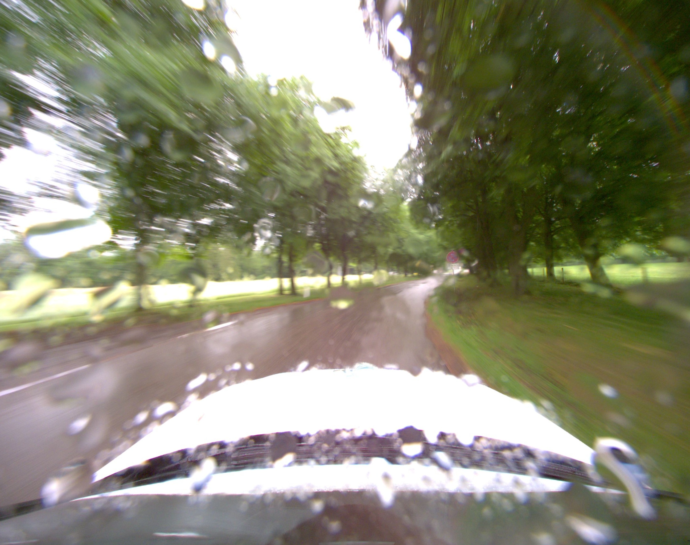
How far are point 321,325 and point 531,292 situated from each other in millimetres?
13964

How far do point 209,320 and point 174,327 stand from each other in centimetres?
109

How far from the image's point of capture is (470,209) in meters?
22.7

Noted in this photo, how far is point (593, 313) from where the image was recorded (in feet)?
27.7

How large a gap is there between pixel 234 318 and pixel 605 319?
11331mm

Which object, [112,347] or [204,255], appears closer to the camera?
[112,347]

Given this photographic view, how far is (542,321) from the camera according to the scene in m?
7.36

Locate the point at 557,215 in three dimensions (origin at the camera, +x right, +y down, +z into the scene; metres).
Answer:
(17.38, -4.55, 21.66)

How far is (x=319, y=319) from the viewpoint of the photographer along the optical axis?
26.6 feet

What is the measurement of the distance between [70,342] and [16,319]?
13588 mm

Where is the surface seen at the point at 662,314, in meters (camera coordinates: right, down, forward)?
(9.39, 1.30, 7.76)

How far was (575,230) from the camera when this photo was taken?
50.0 ft

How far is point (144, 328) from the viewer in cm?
774

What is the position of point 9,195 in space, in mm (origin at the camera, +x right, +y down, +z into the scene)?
(-13516, -2977, 10261)

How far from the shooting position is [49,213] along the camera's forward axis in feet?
34.4

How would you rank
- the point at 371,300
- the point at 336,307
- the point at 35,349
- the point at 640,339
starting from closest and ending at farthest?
1. the point at 640,339
2. the point at 35,349
3. the point at 336,307
4. the point at 371,300

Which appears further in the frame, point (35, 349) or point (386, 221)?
point (386, 221)

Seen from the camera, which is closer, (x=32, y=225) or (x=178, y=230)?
(x=32, y=225)

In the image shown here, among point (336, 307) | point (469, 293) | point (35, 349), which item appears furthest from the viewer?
point (469, 293)

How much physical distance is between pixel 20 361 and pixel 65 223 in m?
9.37

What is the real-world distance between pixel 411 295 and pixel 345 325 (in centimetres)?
898

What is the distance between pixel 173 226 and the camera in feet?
57.2

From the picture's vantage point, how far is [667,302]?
1002cm
